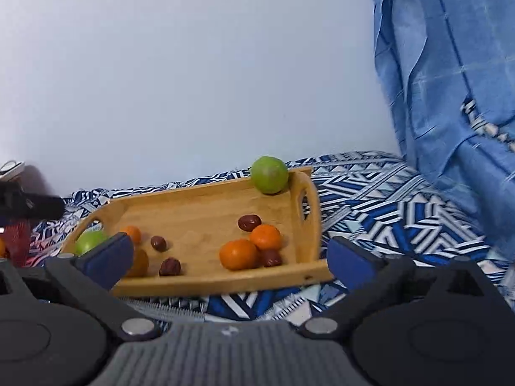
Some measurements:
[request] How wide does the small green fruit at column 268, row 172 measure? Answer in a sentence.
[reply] I'd estimate 0.056 metres.
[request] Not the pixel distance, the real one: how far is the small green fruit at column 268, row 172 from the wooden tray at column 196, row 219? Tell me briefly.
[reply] ~0.130 metres
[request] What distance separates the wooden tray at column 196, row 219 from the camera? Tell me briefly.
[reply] Around 0.463 metres.
